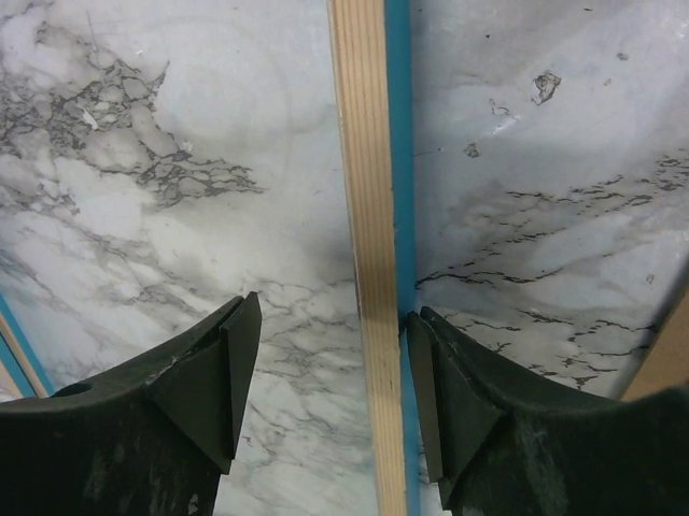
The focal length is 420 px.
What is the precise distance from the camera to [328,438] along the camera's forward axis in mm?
224

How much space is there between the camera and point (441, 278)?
0.496 ft

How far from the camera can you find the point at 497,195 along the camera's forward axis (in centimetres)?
13.0

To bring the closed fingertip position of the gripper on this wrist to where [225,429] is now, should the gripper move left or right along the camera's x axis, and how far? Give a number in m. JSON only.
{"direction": "left", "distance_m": 0.030}

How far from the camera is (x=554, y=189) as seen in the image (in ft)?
0.400

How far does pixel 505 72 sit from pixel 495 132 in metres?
0.016

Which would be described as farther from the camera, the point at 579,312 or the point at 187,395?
the point at 579,312

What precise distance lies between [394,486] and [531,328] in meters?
0.099

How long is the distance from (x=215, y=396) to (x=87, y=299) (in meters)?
0.195

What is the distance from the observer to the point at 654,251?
11.9cm

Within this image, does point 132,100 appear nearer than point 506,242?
No

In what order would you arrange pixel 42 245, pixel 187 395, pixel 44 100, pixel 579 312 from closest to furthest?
1. pixel 187 395
2. pixel 579 312
3. pixel 44 100
4. pixel 42 245

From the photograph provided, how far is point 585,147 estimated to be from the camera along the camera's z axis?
0.114 meters

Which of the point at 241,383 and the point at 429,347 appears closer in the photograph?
the point at 429,347

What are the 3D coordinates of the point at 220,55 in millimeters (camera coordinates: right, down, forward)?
(-44, -72, 146)

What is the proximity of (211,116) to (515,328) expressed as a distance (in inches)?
5.36

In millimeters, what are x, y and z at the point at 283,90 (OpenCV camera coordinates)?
(-22, -58, 142)

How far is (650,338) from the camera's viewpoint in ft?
0.428

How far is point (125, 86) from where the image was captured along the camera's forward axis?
0.170 m

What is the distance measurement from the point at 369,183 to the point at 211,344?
62 millimetres

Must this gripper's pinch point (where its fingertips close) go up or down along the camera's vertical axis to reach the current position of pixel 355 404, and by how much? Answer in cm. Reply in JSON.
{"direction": "down", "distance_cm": 4.9}

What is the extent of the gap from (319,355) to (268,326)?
28 millimetres

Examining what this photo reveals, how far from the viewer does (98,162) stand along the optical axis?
198mm

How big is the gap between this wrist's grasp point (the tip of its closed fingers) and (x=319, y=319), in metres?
0.038

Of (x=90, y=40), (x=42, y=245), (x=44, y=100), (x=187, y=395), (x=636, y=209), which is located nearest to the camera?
(x=187, y=395)

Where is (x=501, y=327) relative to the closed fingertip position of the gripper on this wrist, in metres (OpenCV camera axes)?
(0.061, 0.004, 0.001)

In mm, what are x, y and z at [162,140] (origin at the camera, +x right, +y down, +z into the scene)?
(-78, -50, 175)
